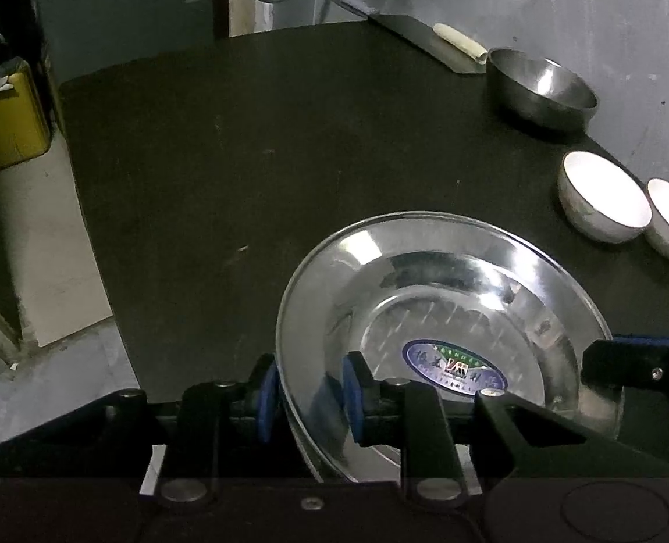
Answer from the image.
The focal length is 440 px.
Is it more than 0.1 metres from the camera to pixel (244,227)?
yes
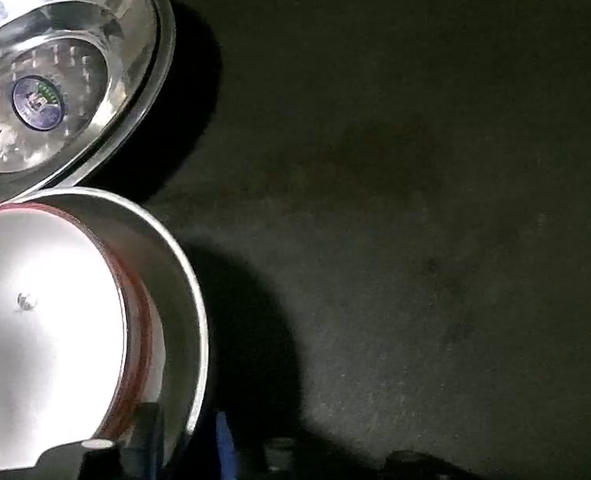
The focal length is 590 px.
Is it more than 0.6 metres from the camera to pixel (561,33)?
no
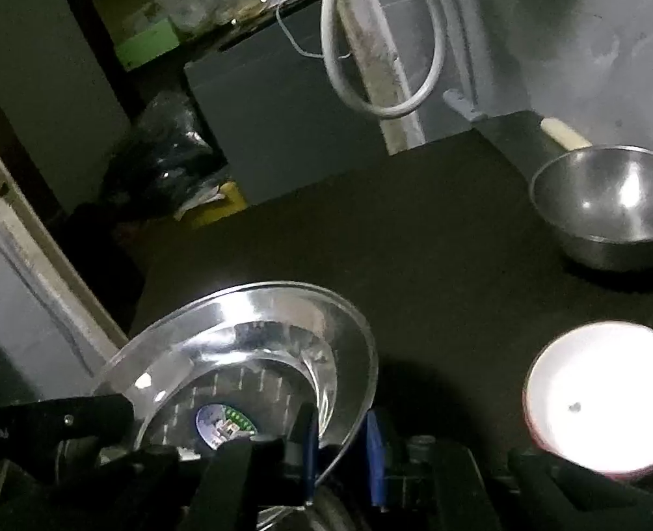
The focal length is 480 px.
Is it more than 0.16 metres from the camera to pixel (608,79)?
yes
